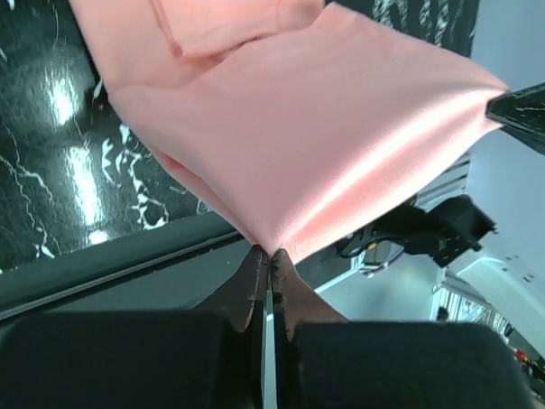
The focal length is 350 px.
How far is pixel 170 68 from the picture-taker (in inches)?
11.19

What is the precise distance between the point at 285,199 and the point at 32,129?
20.3cm

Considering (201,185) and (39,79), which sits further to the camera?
(39,79)

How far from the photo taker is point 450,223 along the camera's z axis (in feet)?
1.443

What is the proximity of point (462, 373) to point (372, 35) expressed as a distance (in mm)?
319

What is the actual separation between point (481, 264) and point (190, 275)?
1.132 feet

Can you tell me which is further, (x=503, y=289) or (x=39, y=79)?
(x=503, y=289)

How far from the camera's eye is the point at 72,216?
0.278m

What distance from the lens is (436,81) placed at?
243 mm

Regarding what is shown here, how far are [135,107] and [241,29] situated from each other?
134 millimetres

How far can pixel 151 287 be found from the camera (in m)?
0.336

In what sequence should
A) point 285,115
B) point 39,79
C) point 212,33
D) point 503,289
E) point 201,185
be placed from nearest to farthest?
point 201,185 < point 285,115 < point 39,79 < point 212,33 < point 503,289

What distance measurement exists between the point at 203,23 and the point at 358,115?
0.169m

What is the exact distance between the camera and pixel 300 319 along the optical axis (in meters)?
0.074

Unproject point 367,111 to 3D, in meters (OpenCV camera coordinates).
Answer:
(0.058, -0.056, 0.214)

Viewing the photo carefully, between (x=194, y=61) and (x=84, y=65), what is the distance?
0.083m

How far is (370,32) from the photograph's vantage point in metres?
0.302

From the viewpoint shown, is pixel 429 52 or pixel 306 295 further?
pixel 429 52

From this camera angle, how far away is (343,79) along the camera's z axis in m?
0.249

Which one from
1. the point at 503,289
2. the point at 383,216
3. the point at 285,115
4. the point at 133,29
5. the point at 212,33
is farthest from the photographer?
the point at 383,216

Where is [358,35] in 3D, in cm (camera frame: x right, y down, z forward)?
(7.4, -14.4, 30.1)

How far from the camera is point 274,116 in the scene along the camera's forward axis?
21.7 cm

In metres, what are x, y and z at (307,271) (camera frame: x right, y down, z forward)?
(0.048, 0.091, 0.479)
